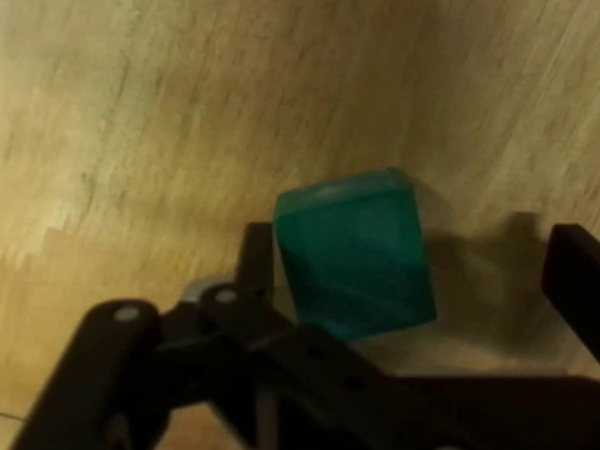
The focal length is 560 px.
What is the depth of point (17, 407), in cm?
19.0
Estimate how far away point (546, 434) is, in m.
0.084
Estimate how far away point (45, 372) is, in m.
0.188
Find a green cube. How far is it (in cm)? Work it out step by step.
Location: (354, 257)
Endpoints: (285, 273), (424, 242)
Span in the image = √((424 - 285)² + (273 - 242)²) = 142 px
True span ≈ 3.8 cm
Distance from the camera = focal length × true span / span in the image = 560 × 3.8 / 142 = 15.0 cm
